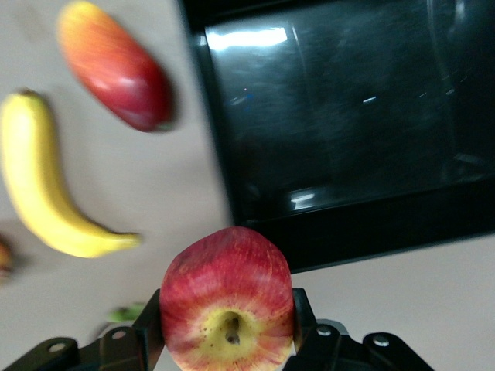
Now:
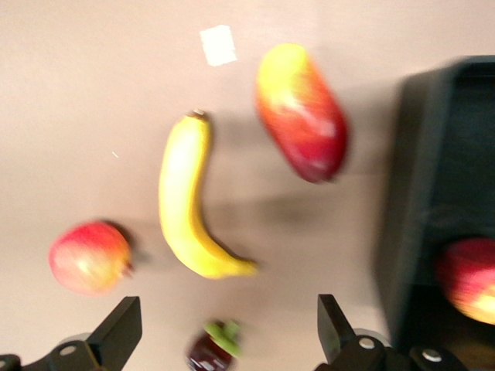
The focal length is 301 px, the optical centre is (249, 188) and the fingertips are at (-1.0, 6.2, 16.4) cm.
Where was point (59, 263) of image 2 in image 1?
out of view
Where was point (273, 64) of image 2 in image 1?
[67, 23]
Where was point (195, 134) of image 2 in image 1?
[25, 112]
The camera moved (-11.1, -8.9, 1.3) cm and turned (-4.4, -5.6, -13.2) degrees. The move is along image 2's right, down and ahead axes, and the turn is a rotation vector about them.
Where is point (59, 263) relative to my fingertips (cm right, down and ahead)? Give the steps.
Match in image 1: out of view, so can't triangulate
Estimated depth ≈ 30.8 cm
Right of the camera ≈ -19.8 cm
Down from the camera ≈ 7.7 cm
Offset = (right, down, depth) − fingertips = (-19.8, 7.7, 30.8) − (-1.0, 6.2, 16.4) = (-18.8, 1.5, 14.4) cm
Would closing now pinch that exact spot? no
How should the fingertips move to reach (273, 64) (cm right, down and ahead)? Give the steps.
Match in image 1: (67, 23)
Lens distortion: small
With the camera's turn undone = (67, 23) rotated by (4.4, 5.6, 13.2) degrees = (141, -34)
Disparity in x = 141 − 273 = -132 px
Pixels from centre = 141 − 249 = -108 px
Depth = (focal length × move right − pixels from centre × move ahead) ÷ disparity = (301 × (-11.1) − (-108) × 1.3) ÷ (-132) = (-3341.1 − (-140.4)) ÷ (-132) = -3200.7 ÷ (-132) = 24.2 cm
Right of the camera = (x − centre x) × depth ÷ focal length = (273 − 249) × 24.2 ÷ 301 = 1.9 cm
Down from the camera = (y − centre y) × depth ÷ focal length = (64 − 188) × 24.2 ÷ 301 = -10.0 cm
Offset = (right, down, depth) − fingertips = (1.9, -10.0, 24.2) − (-1.0, 6.2, 16.4) = (2.9, -16.2, 7.8) cm
Would closing now pinch that exact spot? no
